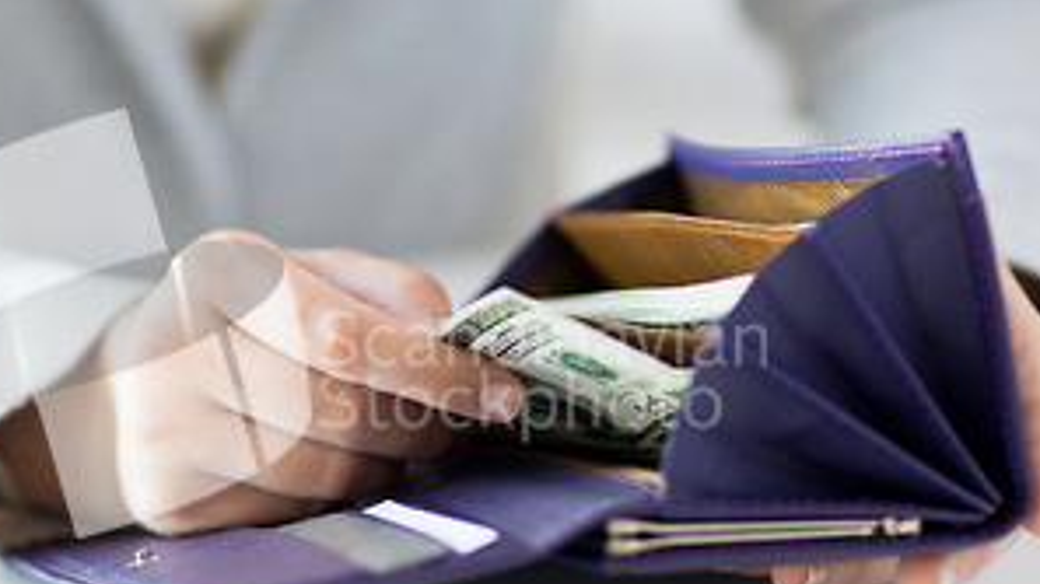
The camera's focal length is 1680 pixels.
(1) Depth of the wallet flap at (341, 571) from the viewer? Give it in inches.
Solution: 15.6 in from the camera.
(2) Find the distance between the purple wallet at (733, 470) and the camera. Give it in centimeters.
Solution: Roughly 39.7 cm.
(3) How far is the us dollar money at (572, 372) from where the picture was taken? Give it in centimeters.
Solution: Somewhere near 44.2 cm.
